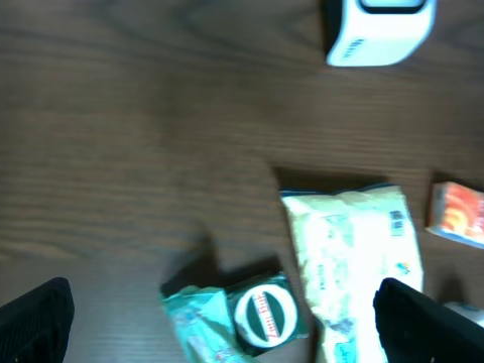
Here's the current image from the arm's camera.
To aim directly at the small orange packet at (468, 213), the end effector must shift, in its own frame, down.
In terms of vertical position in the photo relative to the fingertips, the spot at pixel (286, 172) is further up.
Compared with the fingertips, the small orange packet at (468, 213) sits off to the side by 24.4cm to the right.
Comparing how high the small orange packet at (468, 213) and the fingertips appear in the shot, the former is higher.
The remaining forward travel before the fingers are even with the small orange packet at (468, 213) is 20.4cm.
